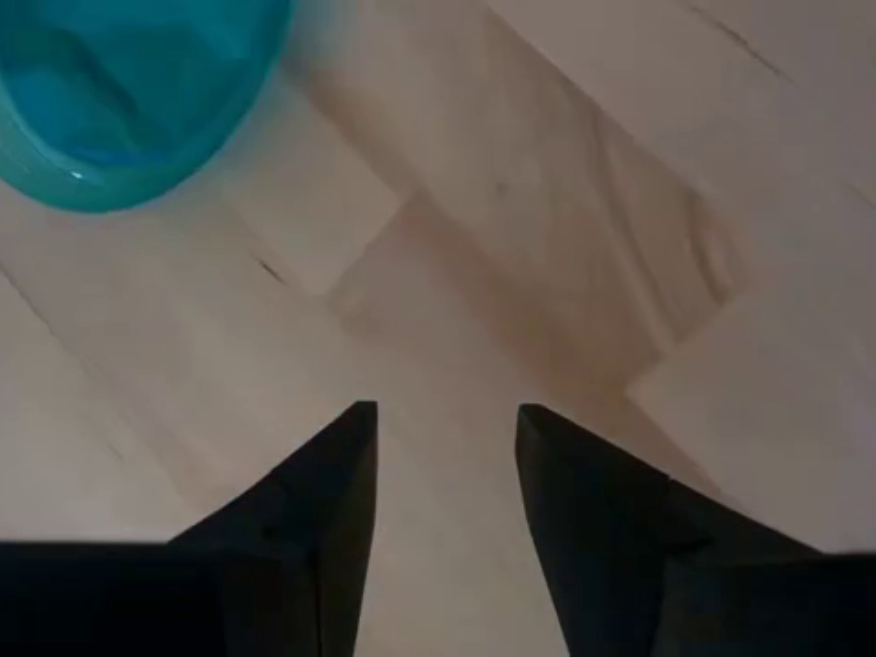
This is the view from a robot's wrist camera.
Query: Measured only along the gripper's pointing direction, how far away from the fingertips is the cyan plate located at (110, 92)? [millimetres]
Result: Roughly 111 millimetres.
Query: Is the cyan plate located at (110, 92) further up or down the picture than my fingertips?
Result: The cyan plate located at (110, 92) is further up in the picture.
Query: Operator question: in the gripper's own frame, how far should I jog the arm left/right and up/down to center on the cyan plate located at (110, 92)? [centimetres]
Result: Go 10.7 centimetres left and 6.4 centimetres up.
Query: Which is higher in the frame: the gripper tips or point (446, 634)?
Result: In the frame, the gripper tips appear higher than point (446, 634).
